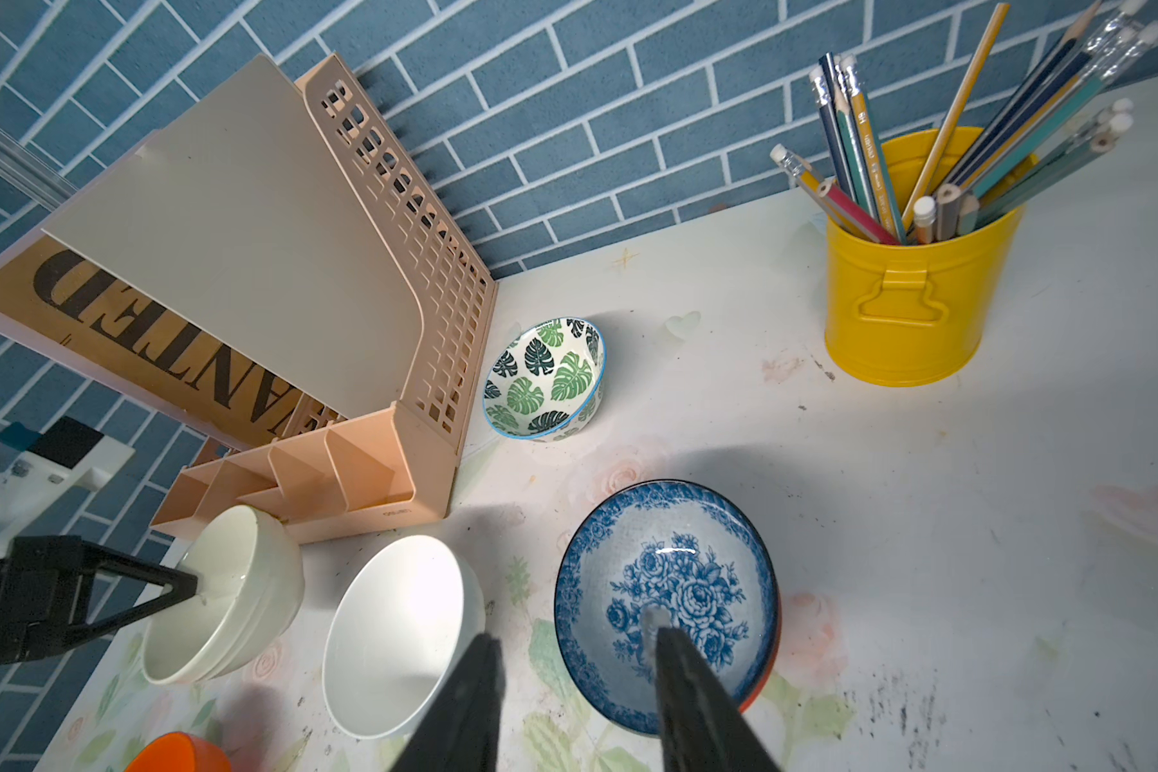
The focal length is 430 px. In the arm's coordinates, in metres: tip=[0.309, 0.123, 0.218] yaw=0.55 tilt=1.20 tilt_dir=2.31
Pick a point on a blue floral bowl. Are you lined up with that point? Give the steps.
Blue floral bowl: at (668, 588)
Going straight down, the gripper lands at: (733, 732)
Offset right in the image ≈ -0.019 m
Offset up in the image ≈ 0.066 m
Image right, in the arm's axes = (cos(yaw), sin(yaw)) = (cos(0.55), sin(0.55)) = (0.853, 0.523)
Image up, in the arm's axes = (-sin(yaw), cos(yaw)) = (-0.523, 0.853)
Move = offset right × image right + offset up × image up = -0.019 × (0.853, 0.523) + 0.066 × (-0.523, 0.853) = (-0.051, 0.046) m
Target = tip + move = (0.309, 0.123) + (-0.051, 0.046) = (0.258, 0.169) m
Length of the move = √((-0.051)² + 0.046²) = 0.069 m
Lined up (within 0.02 m)? 0.069 ≥ 0.02, so no
